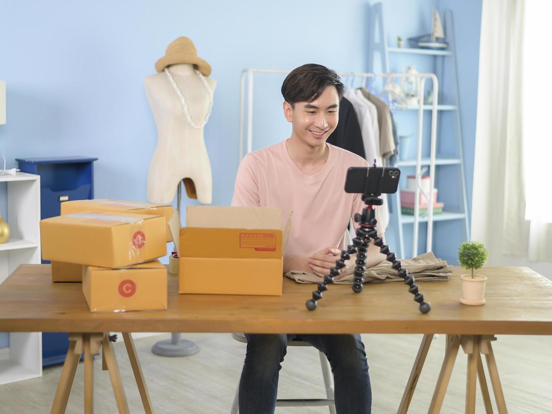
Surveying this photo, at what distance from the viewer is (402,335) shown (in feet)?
12.4

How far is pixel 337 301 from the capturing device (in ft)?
5.51

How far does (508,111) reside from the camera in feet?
14.2

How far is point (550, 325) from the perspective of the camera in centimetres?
155

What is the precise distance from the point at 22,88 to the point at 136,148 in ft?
2.17

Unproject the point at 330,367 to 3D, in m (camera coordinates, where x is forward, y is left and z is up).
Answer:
(2.44, -0.20, -0.59)

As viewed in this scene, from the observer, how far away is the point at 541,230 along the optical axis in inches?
165

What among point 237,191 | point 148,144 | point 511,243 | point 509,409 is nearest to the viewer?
point 237,191

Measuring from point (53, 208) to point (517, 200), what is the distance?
287 cm

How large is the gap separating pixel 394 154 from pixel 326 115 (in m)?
1.91

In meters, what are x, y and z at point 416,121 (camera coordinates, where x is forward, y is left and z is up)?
(4.77, -1.00, 0.61)

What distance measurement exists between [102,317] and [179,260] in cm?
24

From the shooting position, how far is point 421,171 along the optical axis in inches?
185

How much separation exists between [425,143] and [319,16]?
1.28 m

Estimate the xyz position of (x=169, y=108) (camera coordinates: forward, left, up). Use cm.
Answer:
(318, 51, 47)

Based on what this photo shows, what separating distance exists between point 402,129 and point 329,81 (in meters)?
2.72

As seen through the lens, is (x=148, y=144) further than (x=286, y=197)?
Yes

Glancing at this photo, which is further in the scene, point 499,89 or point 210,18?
point 499,89

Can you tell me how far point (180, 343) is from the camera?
349 cm

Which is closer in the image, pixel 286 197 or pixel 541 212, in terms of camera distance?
pixel 286 197

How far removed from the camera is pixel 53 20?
3.27 metres

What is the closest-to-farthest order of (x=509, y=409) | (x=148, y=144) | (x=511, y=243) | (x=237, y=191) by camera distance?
(x=237, y=191) < (x=509, y=409) < (x=148, y=144) < (x=511, y=243)

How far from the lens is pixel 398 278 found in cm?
188
